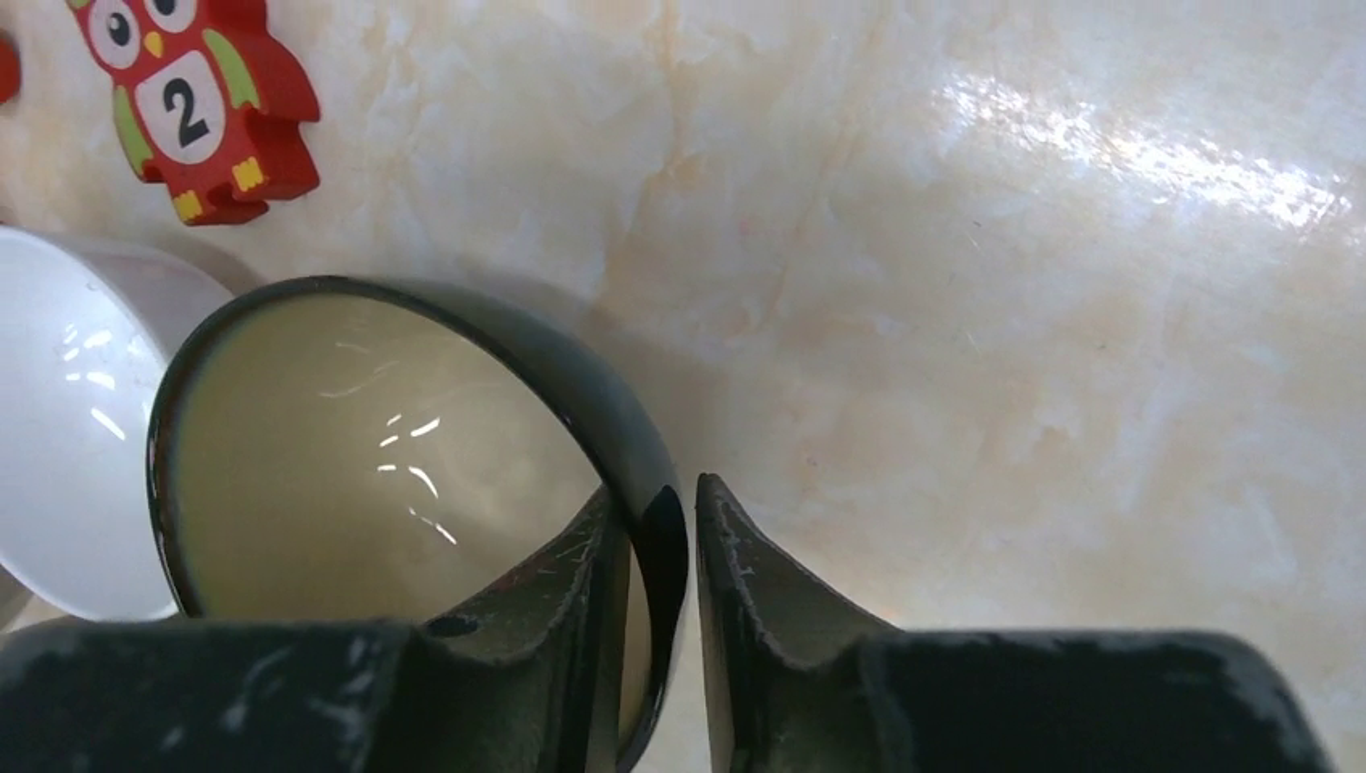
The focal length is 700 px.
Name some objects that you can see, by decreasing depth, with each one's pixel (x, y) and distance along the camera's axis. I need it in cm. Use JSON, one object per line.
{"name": "white bowl", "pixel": [89, 329], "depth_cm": 21.3}
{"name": "red owl toy", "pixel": [210, 107], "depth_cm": 18.1}

